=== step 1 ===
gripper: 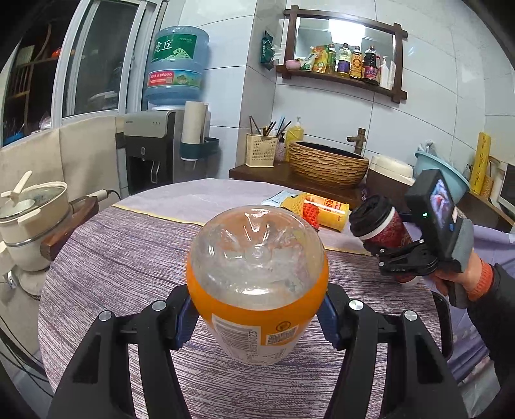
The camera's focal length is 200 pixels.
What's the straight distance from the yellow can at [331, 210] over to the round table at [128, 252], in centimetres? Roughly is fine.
43 cm
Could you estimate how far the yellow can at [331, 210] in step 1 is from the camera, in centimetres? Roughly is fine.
44 cm
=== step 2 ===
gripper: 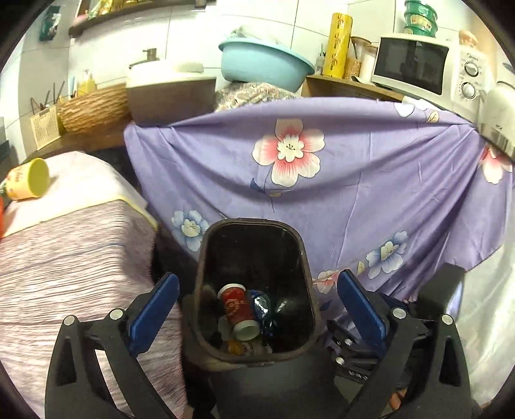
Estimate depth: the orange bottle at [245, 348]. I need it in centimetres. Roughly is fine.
48 cm
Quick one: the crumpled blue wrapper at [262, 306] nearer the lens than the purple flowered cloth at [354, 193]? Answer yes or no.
no
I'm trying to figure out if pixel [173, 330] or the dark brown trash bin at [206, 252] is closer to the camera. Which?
pixel [173, 330]
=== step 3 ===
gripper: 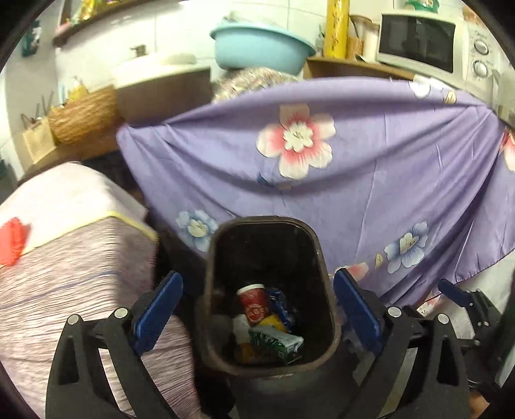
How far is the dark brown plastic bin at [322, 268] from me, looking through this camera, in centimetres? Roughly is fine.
33 cm
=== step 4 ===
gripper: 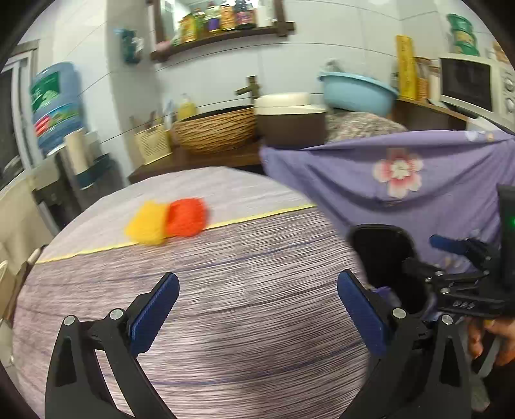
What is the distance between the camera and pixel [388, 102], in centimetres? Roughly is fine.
55 cm
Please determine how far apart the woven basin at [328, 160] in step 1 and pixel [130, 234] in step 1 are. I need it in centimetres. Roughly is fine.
69 cm
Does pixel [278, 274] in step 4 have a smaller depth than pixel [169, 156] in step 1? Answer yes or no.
yes
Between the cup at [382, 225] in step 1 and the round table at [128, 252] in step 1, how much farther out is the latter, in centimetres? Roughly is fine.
4 cm
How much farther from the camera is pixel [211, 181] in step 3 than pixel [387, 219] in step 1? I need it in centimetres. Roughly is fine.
22 cm
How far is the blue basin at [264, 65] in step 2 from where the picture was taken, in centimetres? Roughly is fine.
46 cm
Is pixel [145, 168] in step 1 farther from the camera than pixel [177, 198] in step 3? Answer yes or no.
yes
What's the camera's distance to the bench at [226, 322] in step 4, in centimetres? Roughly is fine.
19 cm
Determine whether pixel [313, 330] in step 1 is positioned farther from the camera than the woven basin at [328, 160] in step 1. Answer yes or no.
no
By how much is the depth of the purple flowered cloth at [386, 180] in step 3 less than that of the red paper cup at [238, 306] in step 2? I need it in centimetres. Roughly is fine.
16 cm
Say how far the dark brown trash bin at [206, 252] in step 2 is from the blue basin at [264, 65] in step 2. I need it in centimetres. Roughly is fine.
54 cm
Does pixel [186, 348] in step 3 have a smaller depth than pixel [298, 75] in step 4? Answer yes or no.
yes
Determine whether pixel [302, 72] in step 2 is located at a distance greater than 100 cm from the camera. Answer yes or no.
no
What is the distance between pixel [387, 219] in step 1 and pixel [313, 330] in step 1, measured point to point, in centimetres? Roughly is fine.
19 cm
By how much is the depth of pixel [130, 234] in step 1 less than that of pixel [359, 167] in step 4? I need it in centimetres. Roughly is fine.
21 cm
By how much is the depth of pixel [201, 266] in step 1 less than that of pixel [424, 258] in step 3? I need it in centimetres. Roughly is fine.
22 cm
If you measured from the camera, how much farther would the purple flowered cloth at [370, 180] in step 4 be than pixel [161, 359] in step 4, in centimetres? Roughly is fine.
38 cm
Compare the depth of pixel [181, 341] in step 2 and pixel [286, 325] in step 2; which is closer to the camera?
pixel [181, 341] in step 2
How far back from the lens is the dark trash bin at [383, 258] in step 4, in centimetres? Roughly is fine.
55 cm
